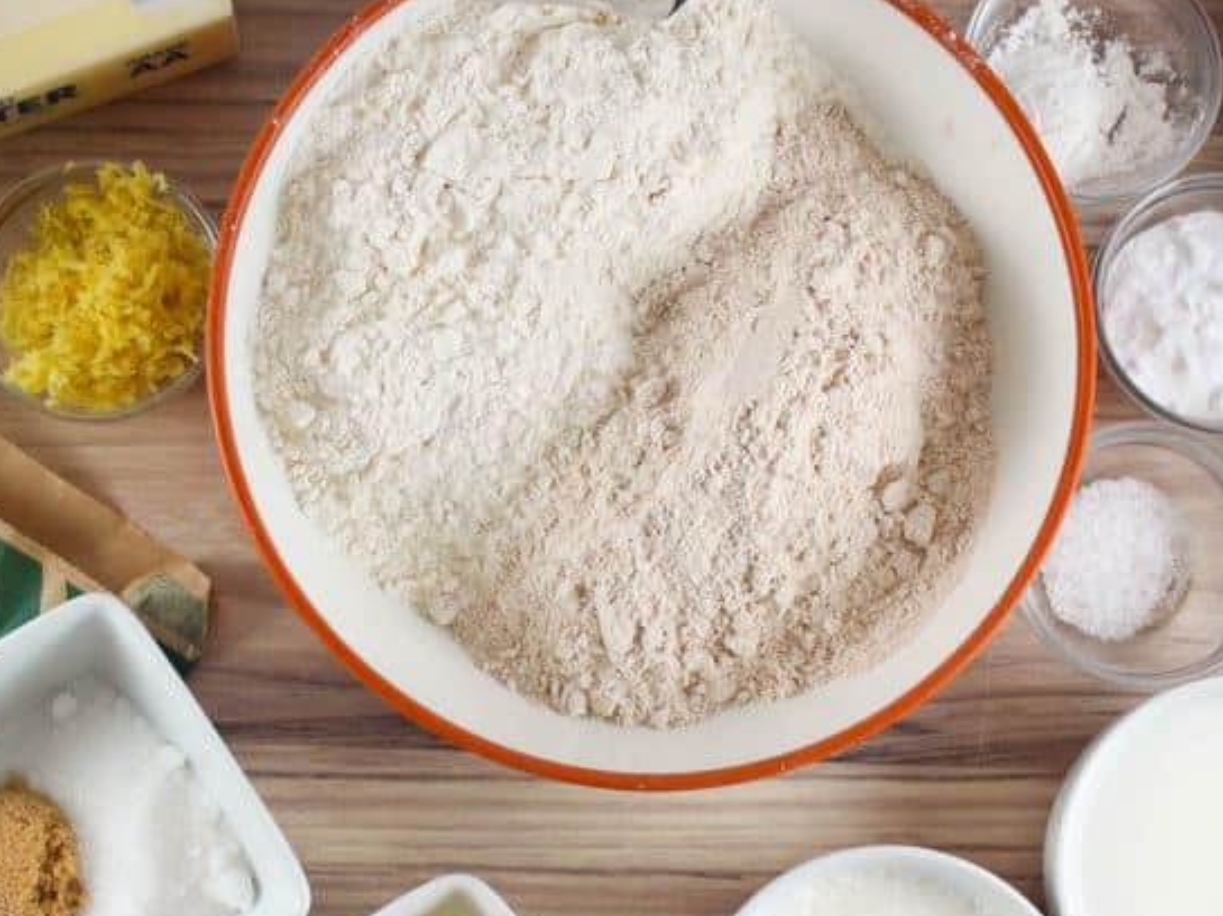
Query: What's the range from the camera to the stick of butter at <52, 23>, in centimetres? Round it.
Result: approximately 56 centimetres
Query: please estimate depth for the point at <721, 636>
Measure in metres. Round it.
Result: approximately 0.53 metres
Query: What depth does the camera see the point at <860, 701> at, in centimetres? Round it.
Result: approximately 53 centimetres
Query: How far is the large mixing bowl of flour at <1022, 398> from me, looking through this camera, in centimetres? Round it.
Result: approximately 53 centimetres
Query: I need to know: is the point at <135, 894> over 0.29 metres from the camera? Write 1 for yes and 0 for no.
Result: 1
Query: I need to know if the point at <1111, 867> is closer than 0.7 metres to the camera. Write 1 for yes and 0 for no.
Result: 1
